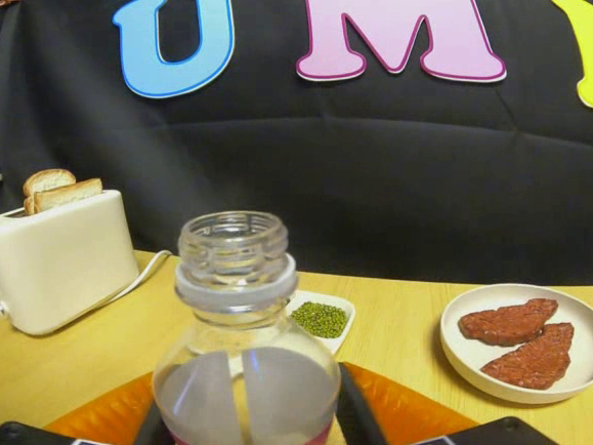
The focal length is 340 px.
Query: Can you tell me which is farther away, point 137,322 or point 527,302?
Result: Point 137,322
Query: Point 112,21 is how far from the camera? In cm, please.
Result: 54.4 cm
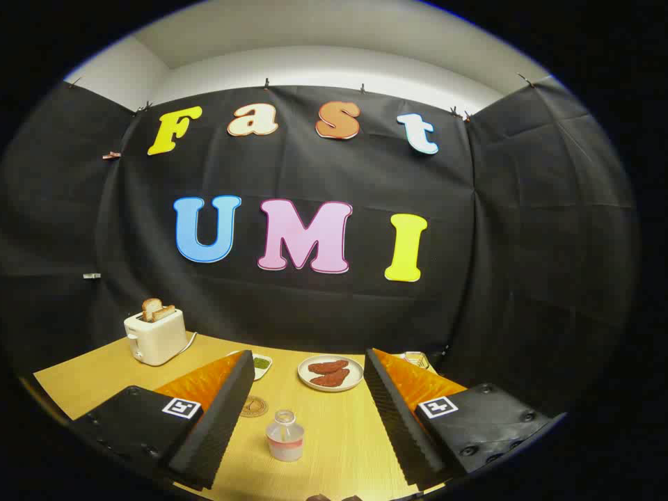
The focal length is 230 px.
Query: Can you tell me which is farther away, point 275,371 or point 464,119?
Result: Point 464,119
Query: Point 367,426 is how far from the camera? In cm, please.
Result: 34.9 cm
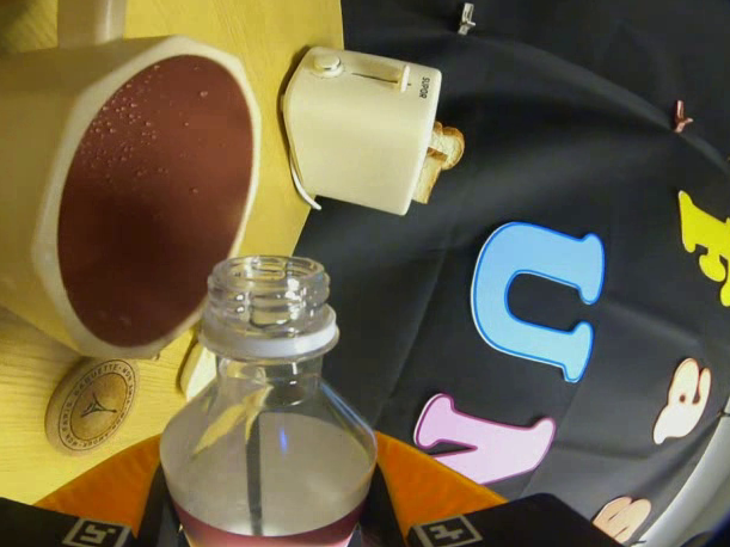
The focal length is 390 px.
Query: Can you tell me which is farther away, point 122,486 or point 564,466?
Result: Point 564,466
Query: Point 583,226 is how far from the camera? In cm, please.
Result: 74.7 cm
